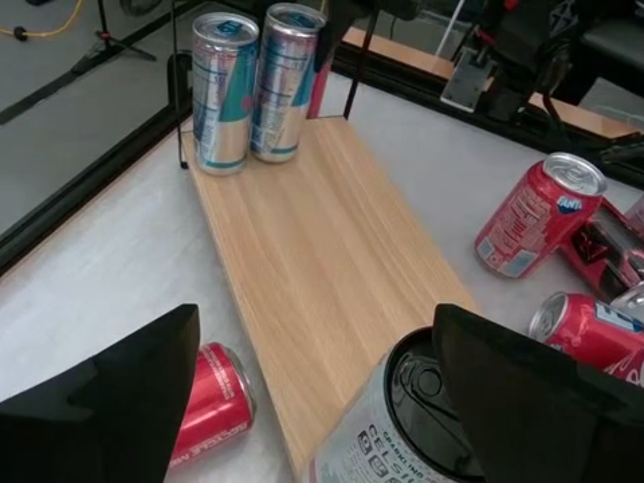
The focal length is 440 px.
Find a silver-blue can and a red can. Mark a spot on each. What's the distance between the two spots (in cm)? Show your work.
Silver-blue can: pixel (223, 31), depth ≈ 33.5 cm
Red can: pixel (554, 199), depth ≈ 36.9 cm
Difference across the image ≈ 30.7 cm
Depth difference = 36.9 - 33.5 = 3.4 cm
Total distance = sqrt(difference across the image^2 + depth difference^2) = sqrt(30.7^2 + 3.4^2) = 30.9 cm
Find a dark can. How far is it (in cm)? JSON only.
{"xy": [625, 269], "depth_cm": 41.0}
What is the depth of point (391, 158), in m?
0.553
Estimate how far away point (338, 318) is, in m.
0.344
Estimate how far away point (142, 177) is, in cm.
47.4
